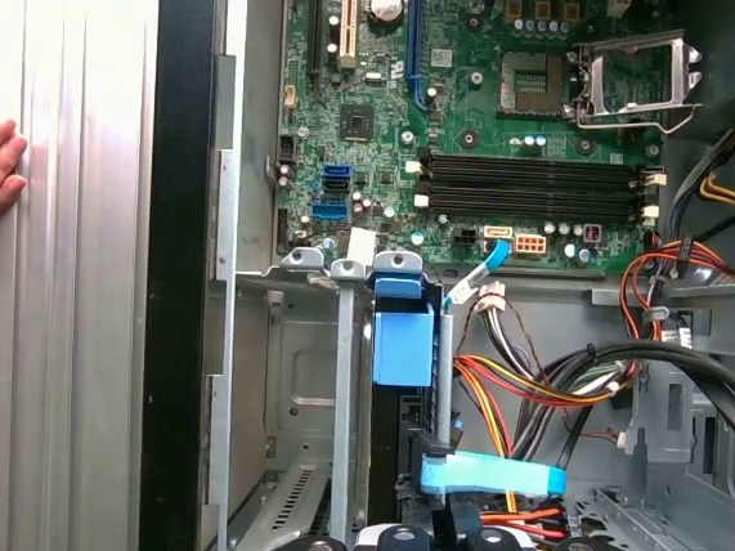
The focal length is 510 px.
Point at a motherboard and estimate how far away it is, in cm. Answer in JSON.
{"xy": [431, 135], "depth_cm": 32.3}
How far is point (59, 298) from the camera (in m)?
0.34
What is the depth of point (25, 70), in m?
0.34
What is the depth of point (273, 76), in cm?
30.9
